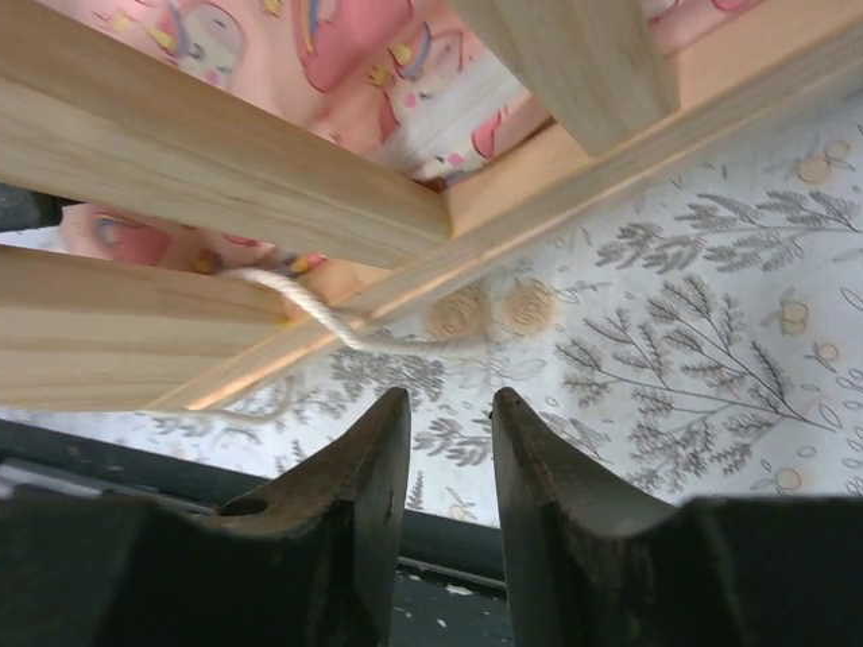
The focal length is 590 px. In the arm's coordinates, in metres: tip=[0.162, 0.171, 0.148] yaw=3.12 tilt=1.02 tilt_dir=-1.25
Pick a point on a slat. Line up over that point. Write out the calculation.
Slat: pixel (24, 104)
Spot straight below the gripper: (601, 383)
Error right in the image ≈ -0.021 m
Error up in the image ≈ 0.048 m
Image right, in the arm's axes = (cos(yaw), sin(yaw)) = (cos(3.12), sin(3.12)) = (-1.000, 0.022)
Image up, in the arm's axes = (-sin(yaw), cos(yaw)) = (-0.022, -1.000)
Move = error right × image right + error up × image up = -0.021 × (-1.000, 0.022) + 0.048 × (-0.022, -1.000) = (0.020, -0.048) m
New position = tip + move = (0.162, 0.171) + (0.020, -0.048) = (0.182, 0.123) m
Length of the move = √(0.020² + (-0.048)²) = 0.052 m
Lined up already (within 0.02 m)? 0.052 ≥ 0.02, so no
